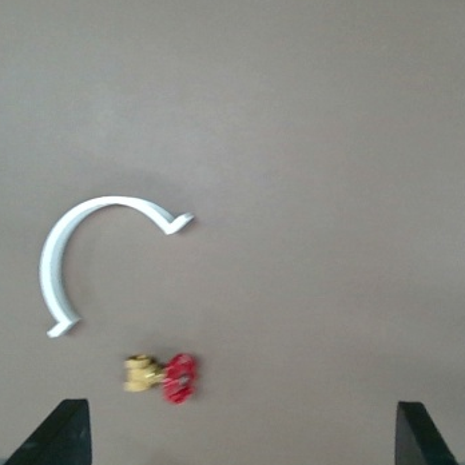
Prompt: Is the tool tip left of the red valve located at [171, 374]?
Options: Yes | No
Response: No

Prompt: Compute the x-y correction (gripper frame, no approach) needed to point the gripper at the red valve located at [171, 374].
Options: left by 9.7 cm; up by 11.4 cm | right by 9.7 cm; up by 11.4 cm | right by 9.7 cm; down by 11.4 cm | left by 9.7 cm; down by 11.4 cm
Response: left by 9.7 cm; down by 11.4 cm

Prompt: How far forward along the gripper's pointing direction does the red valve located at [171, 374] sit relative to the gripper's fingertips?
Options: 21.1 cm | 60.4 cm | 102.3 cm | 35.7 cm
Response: 35.7 cm

